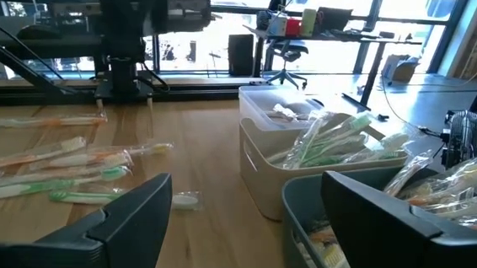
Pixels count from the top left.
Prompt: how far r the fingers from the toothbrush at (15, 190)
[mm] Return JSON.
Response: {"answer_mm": 360}

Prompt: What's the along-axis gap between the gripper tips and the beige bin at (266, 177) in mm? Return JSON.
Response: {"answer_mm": 171}

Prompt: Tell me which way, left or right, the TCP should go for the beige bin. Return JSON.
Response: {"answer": "right"}

